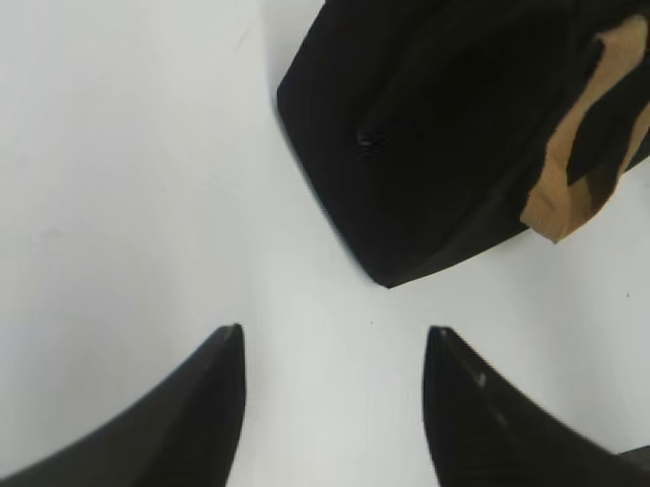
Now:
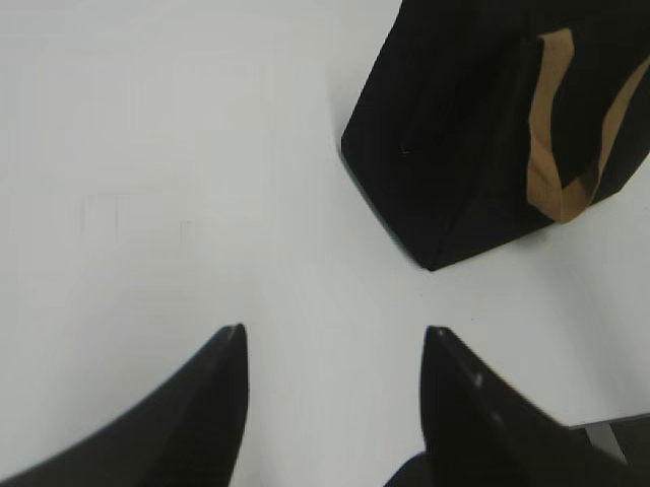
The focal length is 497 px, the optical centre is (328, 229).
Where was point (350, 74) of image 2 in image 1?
out of view
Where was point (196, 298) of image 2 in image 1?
[35, 367]
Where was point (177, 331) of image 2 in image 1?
[10, 422]
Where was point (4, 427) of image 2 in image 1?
out of view
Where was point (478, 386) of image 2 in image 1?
on the gripper
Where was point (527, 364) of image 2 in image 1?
hidden
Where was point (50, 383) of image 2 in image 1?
out of view
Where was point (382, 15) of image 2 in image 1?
out of view
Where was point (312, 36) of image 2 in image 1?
out of view
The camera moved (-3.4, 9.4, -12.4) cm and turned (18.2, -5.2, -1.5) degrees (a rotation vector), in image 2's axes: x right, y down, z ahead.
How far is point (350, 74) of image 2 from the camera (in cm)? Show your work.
In image 1: out of view, so can't triangulate
Depth ≈ 53.1 cm
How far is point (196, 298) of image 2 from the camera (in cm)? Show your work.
In image 1: (35, 367)
Lens distortion: small
Without the rotation = (35, 367) rotated by (-18.2, 5.2, 1.5) degrees = (49, 539)
Shift in y = 539 - 298 = 241 px
Pixels from centre = 539 - 229 = 310 px
Depth = (focal length · move down - pixels from centre · move ahead) / shift = (497 · 9.4 - 310 · (-12.4)) / 241 = (4671.8 - (-3844)) / 241 = 8515.8 / 241 = 35.3 cm
